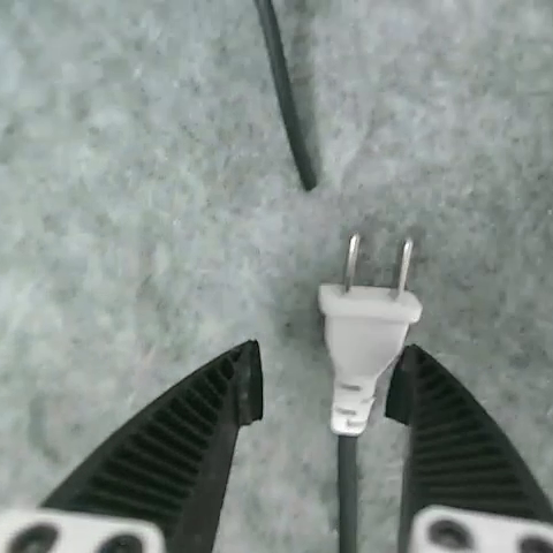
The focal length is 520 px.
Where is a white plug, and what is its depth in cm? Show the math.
Location: (369, 319)
Edges: (325, 337), (407, 329)
Span in pixels = √((407 − 325)² + (337 − 329)²) = 82 px
Real span ≈ 2.2 cm
Depth = focal length × real span ÷ span in pixels = 520 × 2.2 ÷ 82 = 14.0 cm
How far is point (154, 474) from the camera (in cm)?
8.9
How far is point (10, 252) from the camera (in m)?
0.13
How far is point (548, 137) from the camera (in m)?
0.14
